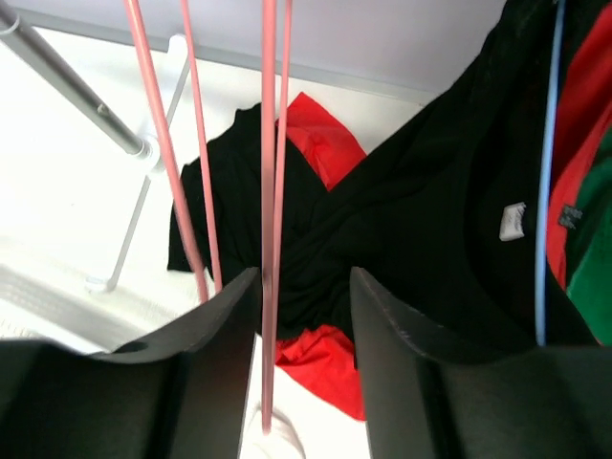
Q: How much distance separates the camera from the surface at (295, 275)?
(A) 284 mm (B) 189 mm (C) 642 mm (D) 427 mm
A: (D) 427 mm
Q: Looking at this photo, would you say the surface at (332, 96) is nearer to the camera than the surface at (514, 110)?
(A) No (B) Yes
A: (A) No
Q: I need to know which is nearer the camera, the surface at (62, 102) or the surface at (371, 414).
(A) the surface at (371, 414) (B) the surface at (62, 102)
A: (A) the surface at (371, 414)
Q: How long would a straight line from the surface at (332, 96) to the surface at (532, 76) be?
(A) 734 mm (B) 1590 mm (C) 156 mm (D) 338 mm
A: (D) 338 mm
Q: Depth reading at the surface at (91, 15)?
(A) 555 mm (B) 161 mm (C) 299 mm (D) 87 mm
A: (A) 555 mm
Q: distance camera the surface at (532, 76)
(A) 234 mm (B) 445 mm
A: (A) 234 mm
